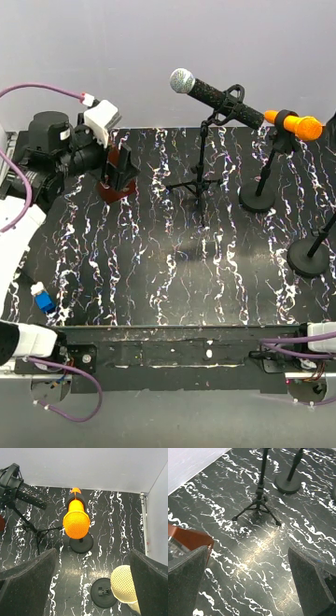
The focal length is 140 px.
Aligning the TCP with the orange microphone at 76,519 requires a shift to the left.
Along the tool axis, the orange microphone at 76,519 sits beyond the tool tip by 86 millimeters.
